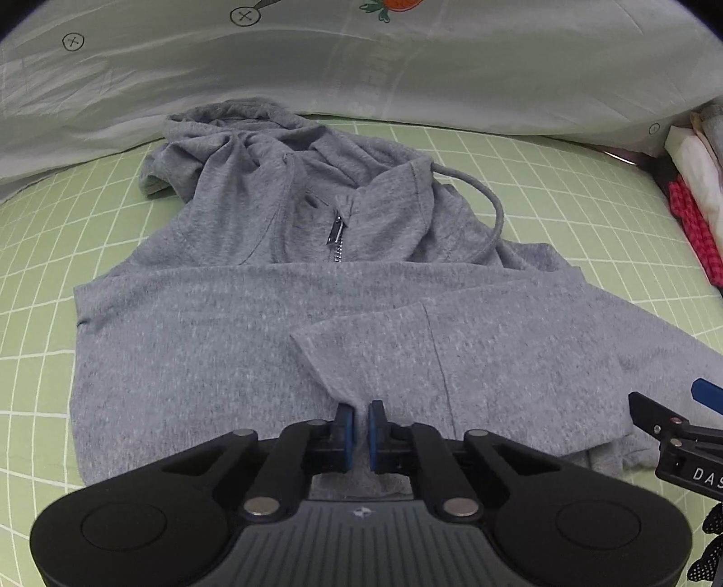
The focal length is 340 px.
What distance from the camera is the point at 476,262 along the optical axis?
203 millimetres

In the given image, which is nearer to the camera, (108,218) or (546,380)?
(546,380)

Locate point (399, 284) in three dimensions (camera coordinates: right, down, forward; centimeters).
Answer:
(2.2, -2.5, 18.9)

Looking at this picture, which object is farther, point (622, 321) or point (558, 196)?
point (558, 196)

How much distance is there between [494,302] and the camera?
187 millimetres

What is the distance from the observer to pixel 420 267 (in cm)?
19.1

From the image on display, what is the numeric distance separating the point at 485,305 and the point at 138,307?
0.210 m

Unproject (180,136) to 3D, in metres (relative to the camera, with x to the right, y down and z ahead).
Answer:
(-0.138, -0.147, 0.200)

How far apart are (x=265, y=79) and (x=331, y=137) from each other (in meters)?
0.121

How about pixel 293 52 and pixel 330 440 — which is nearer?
pixel 330 440

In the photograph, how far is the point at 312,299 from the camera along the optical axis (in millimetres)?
185

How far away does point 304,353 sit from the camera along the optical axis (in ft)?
0.528

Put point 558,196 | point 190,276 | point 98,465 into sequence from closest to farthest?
1. point 98,465
2. point 190,276
3. point 558,196

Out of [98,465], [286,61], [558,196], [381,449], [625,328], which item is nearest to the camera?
[381,449]

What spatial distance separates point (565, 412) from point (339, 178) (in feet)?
0.745

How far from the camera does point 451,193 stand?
0.708ft

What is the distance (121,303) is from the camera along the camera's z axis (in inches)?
6.79

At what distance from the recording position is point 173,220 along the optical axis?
7.71 inches

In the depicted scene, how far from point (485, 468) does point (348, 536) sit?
42 millimetres

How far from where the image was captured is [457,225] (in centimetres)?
21.2

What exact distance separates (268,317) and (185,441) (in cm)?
8.0

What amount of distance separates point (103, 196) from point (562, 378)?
407mm

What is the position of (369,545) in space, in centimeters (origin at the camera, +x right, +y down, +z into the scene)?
(0.2, 3.8, 5.0)
